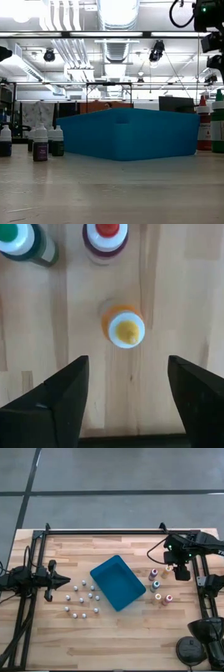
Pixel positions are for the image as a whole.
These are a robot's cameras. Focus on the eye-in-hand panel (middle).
Hey, is the yellow-capped bottle at (125,328) within 8.2cm of your fingertips right now?
Answer:
yes
